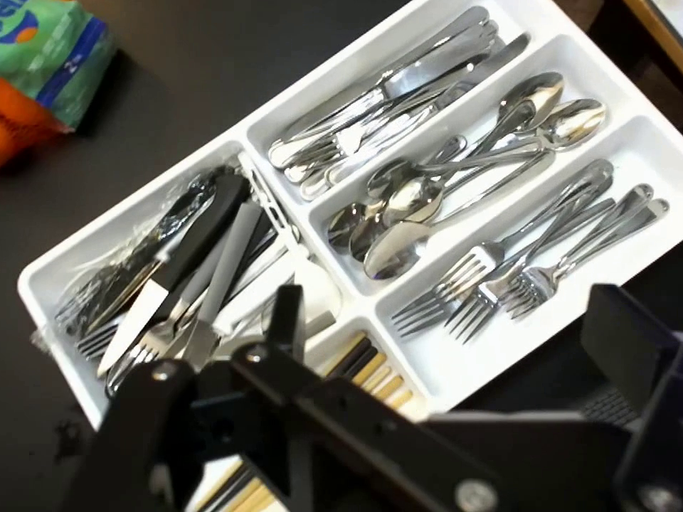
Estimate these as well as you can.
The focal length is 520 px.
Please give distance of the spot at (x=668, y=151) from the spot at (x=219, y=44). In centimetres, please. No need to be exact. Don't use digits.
Forty-one centimetres.

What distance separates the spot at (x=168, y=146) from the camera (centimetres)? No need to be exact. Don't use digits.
Forty-nine centimetres.

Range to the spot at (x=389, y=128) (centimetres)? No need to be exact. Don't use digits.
Forty-six centimetres.

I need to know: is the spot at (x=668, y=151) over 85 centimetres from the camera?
No.

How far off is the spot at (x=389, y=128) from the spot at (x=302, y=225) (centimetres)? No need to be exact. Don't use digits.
Twelve centimetres.

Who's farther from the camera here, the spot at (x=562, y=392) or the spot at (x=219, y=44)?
The spot at (x=219, y=44).

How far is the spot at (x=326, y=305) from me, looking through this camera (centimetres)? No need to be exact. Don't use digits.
Forty-three centimetres.

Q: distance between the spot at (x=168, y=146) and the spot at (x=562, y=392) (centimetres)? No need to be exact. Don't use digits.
Forty-one centimetres.

